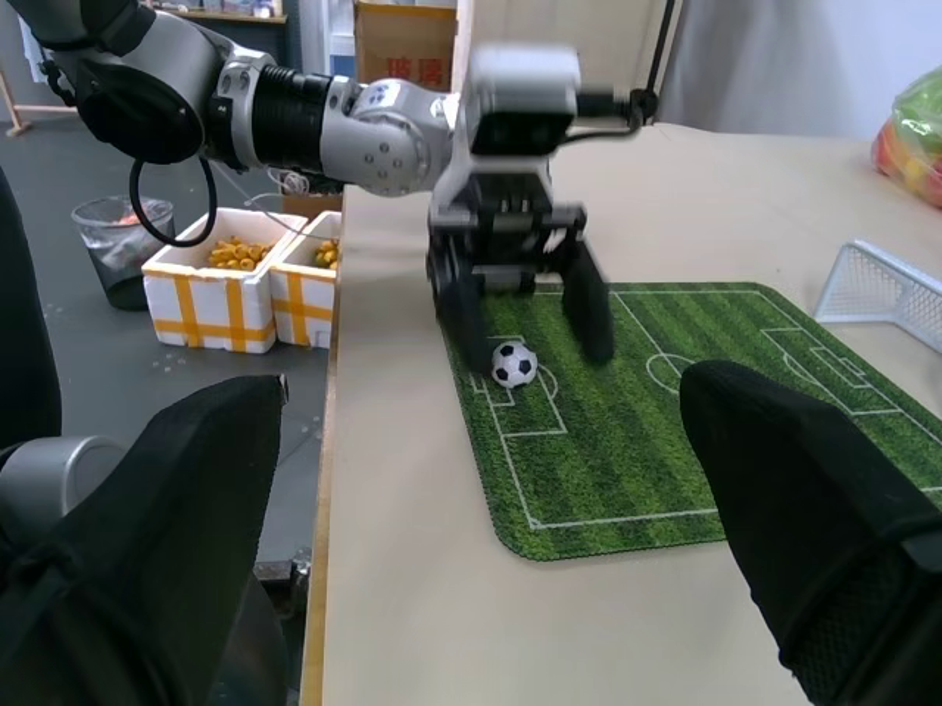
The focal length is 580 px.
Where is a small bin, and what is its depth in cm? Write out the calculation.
Pixel: (203, 308)
Opposite edges: (143, 270), (268, 284)
Apparent size = sqrt((268 - 143)^2 + (284 - 270)^2) = 126 px
Real size: about 30.9 cm
Depth = focal length * real size / apparent size = 580 * 30.9 / 126 = 142.2 cm
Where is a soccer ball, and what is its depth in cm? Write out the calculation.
Pixel: (515, 361)
Opposite edges: (514, 341), (514, 387)
Apparent size = 387 - 341 = 46 px
Real size: about 2.2 cm
Depth = focal length * real size / apparent size = 580 * 2.2 / 46 = 27.7 cm
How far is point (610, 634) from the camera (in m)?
0.181
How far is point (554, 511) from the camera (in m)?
0.221
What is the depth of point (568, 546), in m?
0.207
